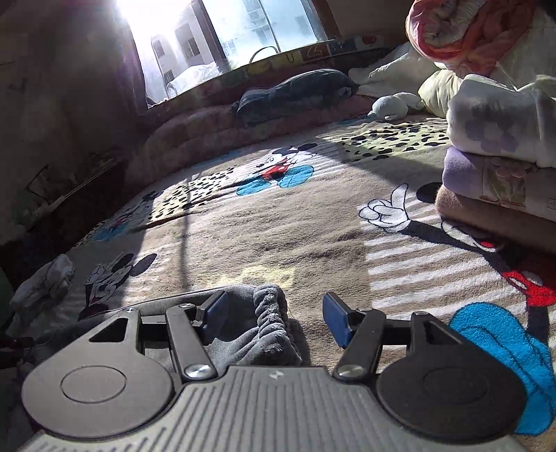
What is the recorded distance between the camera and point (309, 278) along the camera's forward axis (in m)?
0.272

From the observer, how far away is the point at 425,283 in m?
0.206

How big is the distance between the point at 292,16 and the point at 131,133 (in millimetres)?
1406

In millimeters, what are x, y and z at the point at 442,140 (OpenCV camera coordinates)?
(375, -208, 461)

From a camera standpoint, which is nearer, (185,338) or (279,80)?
(185,338)

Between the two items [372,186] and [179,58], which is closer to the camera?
[372,186]

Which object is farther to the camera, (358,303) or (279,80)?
(279,80)

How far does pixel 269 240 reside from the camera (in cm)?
35.6

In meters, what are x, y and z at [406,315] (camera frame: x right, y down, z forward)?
(0.109, 0.067, 0.186)

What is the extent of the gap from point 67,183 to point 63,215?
0.555m

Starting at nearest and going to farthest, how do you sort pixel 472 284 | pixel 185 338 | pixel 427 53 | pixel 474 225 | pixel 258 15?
1. pixel 185 338
2. pixel 472 284
3. pixel 474 225
4. pixel 427 53
5. pixel 258 15

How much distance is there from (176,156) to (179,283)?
41.44 inches

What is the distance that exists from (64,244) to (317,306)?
65.54 inches

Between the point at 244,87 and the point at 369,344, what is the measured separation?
1.617 metres

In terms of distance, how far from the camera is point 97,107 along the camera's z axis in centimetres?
150.4

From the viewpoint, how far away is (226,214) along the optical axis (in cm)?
49.1

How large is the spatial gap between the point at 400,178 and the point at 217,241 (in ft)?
1.039

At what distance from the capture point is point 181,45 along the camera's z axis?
1349 mm

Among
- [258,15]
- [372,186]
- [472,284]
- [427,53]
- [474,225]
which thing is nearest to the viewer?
[472,284]

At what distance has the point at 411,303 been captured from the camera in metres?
0.195

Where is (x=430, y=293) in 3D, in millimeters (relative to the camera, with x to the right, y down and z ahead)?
(138, 52, 195)

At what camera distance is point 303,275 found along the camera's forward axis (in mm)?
279

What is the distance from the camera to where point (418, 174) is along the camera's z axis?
374 mm
